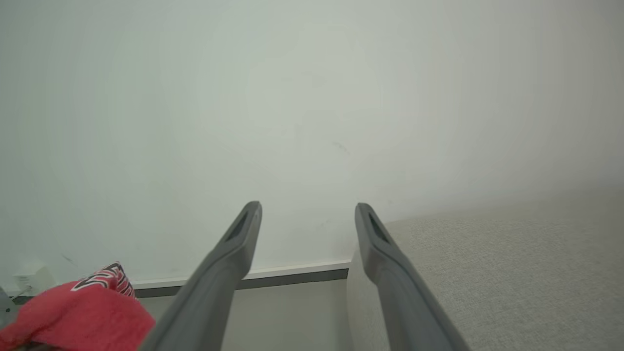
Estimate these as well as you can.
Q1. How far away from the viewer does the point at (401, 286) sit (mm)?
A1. 70 millimetres

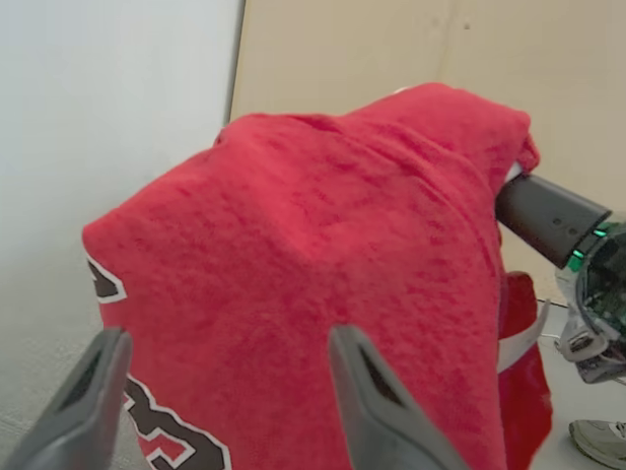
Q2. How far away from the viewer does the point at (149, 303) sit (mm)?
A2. 156 millimetres

